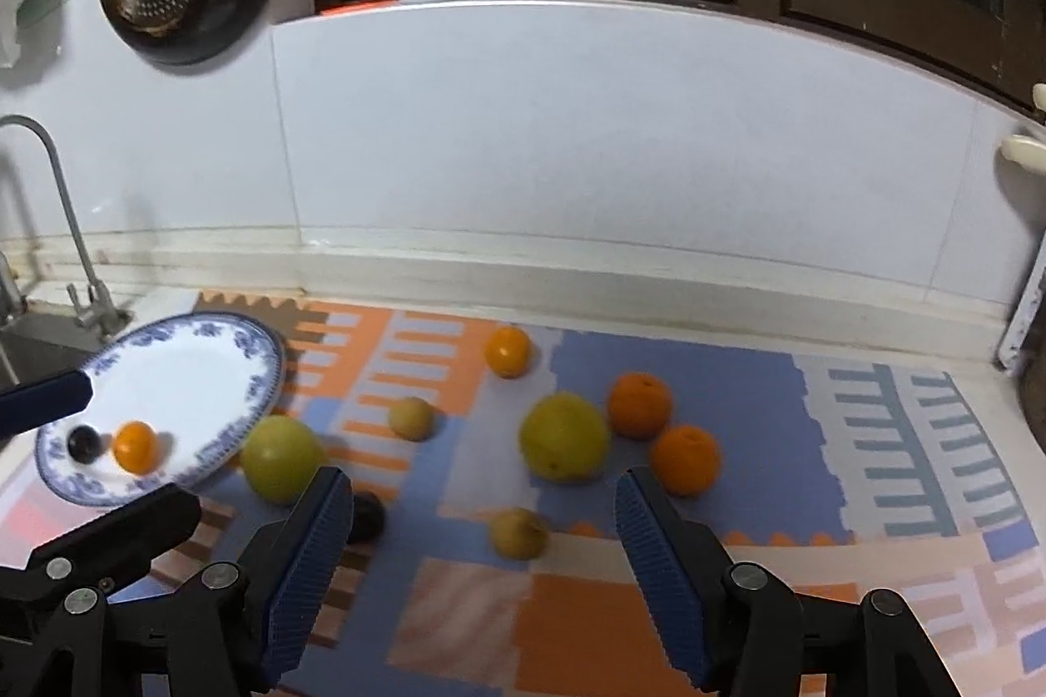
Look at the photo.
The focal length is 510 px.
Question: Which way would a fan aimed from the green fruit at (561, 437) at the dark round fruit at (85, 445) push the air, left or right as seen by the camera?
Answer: left

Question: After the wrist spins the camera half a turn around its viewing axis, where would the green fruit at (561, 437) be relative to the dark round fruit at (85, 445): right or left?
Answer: left

